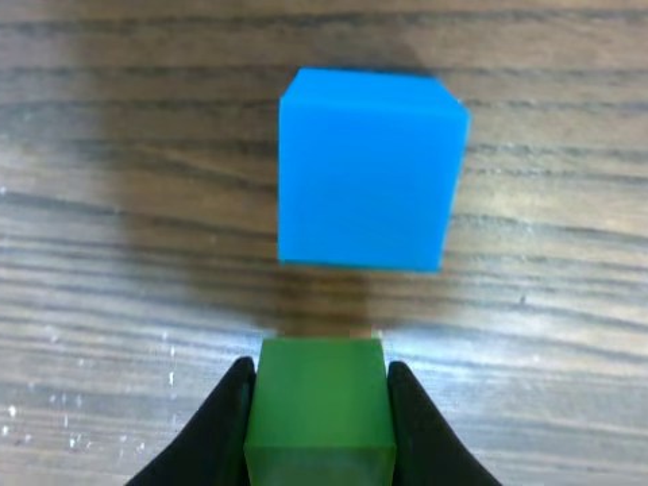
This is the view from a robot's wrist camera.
**What is the distance between the camera and pixel [2, 273]?**
10.8cm.

**how far away is pixel [520, 88] from pixel [181, 346]**
10.0cm.

**What's the distance to pixel [394, 428] from the camera position?**
7.9cm.

**From this vantage point, how far off is pixel [20, 452]?**
14.1cm.

**If I drew a straight line from pixel [189, 404] to pixel [374, 104], how long would it be?**
10.3cm.

